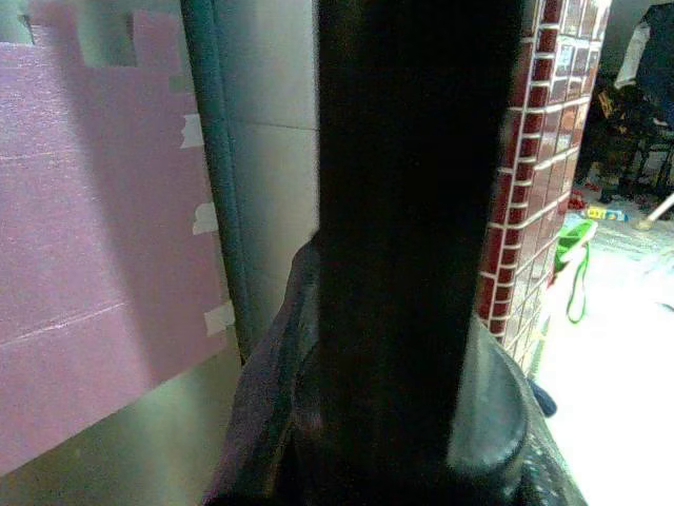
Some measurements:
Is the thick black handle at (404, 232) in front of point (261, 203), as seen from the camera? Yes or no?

yes

